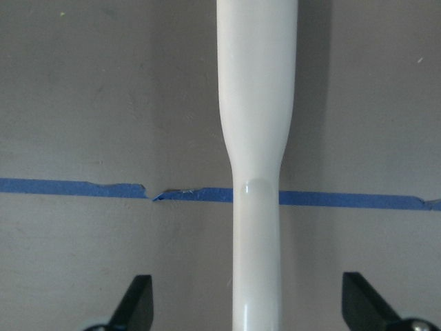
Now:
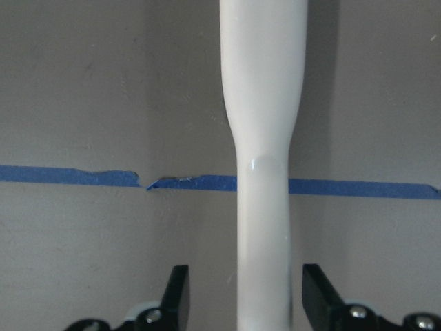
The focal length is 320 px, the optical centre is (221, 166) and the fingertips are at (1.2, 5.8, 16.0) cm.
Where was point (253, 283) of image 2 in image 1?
[249, 292]
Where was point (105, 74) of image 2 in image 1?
[114, 96]
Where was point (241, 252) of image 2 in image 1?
[236, 262]
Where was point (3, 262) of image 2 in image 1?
[23, 266]
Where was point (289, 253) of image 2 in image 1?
[279, 265]
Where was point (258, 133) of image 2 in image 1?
[252, 156]
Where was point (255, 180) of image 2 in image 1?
[249, 200]
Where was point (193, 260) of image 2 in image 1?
[195, 265]
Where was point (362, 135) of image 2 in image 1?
[352, 151]
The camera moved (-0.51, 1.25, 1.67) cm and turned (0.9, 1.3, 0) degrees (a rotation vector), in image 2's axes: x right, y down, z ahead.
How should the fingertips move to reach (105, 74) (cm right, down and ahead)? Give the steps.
Match in image 1: (114, 96)
Lens distortion: small
Without the rotation = (114, 96) rotated by (-0.9, -1.3, 0) degrees = (106, 101)
Disparity in y = 101 - 74 = 27 px
Pixels from centre = 101 - 166 = -65 px
Depth = (focal length · move down - pixels from centre · move ahead) / disparity = (320 · 1.25 - (-65) · 1.67) / 27 = (400 - (-108.55)) / 27 = 508.55 / 27 = 18.8 cm
Right of the camera = (x - centre x) · depth / focal length = (105 - 221) · 18.8 / 320 = -6.8 cm
Down from the camera = (y - centre y) · depth / focal length = (74 - 166) · 18.8 / 320 = -5.4 cm
Offset = (right, down, depth) - fingertips = (-6.8, -5.4, 18.8) - (1.2, 5.8, 16.0) = (-8.0, -11.2, 2.8) cm
Is that point where the fingertips would close? no
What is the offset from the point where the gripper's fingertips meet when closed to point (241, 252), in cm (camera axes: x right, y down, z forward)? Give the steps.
Match in image 1: (236, 262)
Lens distortion: small, but the point shifts too little to triangulate reliably
Estimated depth ≈ 14.1 cm
Right of the camera = (x - centre x) · depth / focal length = (241 - 221) · 14.1 / 320 = 0.9 cm
Down from the camera = (y - centre y) · depth / focal length = (252 - 166) · 14.1 / 320 = 3.8 cm
Offset = (right, down, depth) - fingertips = (0.9, 3.8, 14.1) - (1.2, 5.8, 16.0) = (-0.3, -2.0, -1.9) cm
Is that point where the fingertips would close? no
